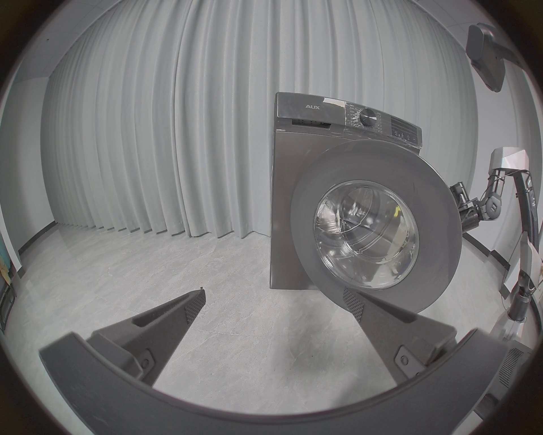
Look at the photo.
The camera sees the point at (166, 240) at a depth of 1.065 m.
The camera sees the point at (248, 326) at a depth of 0.540 m.
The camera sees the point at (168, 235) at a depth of 1.128 m.
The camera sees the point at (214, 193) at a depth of 0.992 m.
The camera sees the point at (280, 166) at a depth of 0.453 m.
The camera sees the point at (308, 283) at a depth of 0.688 m.
